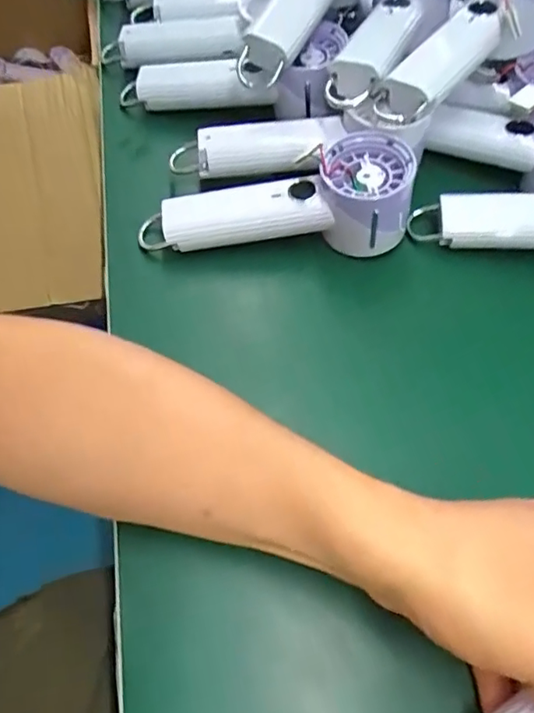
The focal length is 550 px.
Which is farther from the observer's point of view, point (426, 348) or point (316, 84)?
point (426, 348)

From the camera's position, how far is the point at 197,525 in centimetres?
26.0

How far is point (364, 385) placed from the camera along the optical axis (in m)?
0.490

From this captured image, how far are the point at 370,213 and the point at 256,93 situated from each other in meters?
0.155

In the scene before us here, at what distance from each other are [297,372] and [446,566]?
0.292m

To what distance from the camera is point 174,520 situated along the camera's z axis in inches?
10.45

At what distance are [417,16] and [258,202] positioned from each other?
206 millimetres

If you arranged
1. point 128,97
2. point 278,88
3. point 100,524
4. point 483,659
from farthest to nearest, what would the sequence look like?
point 100,524 > point 128,97 > point 278,88 > point 483,659

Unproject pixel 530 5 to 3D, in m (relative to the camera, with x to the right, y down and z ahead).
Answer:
(0.189, -0.252, 0.390)

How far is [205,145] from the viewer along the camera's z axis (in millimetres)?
412

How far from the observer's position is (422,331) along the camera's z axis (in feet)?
1.492

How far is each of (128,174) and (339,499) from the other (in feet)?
1.143

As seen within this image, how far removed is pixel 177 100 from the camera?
0.456m

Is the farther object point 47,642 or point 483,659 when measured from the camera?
point 47,642

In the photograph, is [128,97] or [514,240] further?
[128,97]

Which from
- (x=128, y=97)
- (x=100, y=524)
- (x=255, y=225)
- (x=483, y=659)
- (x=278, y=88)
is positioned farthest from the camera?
(x=100, y=524)

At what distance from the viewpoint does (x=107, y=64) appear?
1.592 ft

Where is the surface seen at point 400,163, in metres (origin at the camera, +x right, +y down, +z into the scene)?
(0.089, -0.129, 0.364)

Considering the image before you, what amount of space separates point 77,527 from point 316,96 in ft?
3.115

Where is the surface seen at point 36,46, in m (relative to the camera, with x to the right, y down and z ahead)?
(-0.378, -0.508, 0.873)

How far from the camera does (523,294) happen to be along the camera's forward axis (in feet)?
1.396

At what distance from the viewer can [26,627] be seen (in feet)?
1.368

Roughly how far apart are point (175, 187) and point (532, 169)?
0.907 feet
